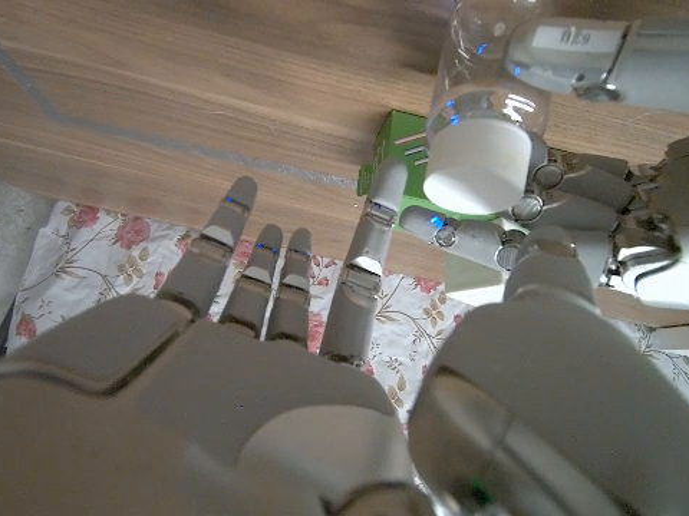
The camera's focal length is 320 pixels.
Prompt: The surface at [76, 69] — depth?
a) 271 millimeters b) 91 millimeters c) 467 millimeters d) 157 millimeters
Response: a

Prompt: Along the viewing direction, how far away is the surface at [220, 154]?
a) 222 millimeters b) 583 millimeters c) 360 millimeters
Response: c

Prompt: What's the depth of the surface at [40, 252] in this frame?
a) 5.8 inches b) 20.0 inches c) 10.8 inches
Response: b

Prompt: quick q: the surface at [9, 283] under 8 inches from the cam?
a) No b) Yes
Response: a

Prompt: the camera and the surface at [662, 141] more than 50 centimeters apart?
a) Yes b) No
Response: b

